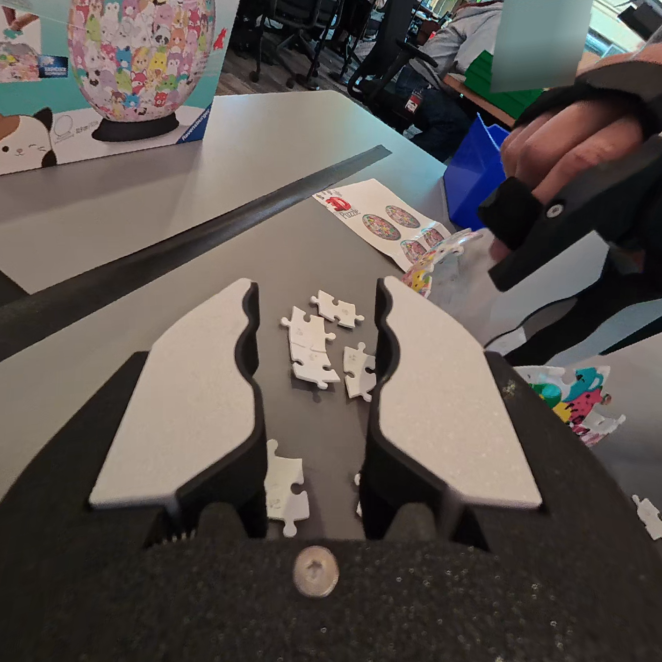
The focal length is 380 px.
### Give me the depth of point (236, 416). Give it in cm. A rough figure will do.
8 cm

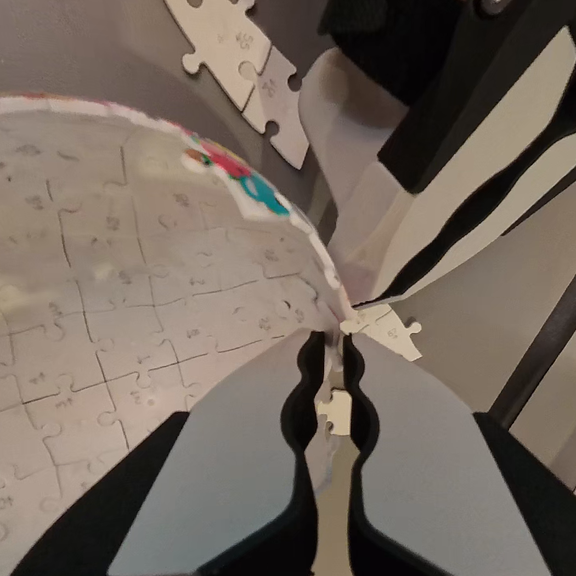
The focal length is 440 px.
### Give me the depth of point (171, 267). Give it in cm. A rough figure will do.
16 cm

